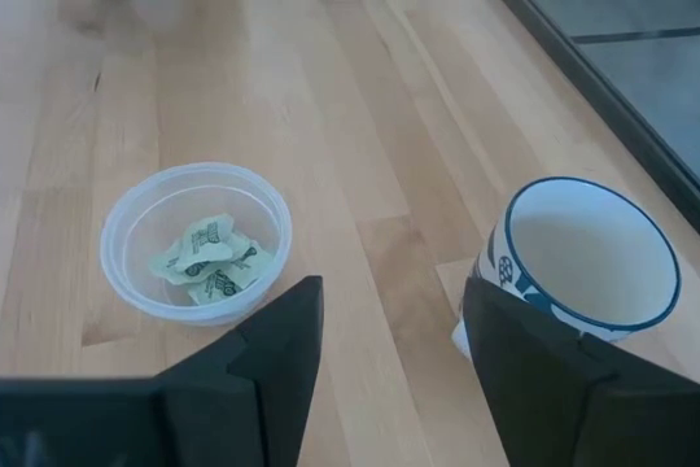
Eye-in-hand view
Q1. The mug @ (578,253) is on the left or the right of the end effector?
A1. right

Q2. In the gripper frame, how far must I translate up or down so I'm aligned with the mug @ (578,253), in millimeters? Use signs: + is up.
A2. -39

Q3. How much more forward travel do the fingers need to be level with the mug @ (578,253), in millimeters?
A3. 124

